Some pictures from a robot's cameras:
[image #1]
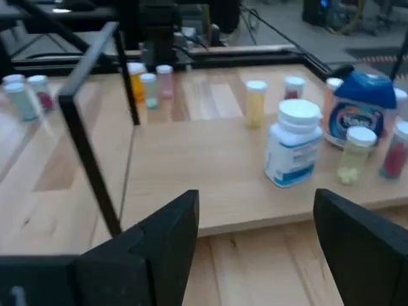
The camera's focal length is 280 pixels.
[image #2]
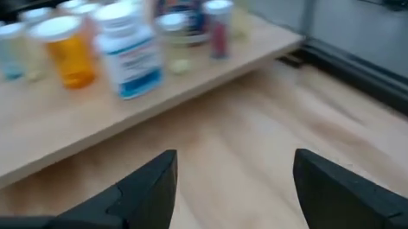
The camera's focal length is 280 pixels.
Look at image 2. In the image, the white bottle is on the left.
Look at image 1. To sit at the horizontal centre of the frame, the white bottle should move left.
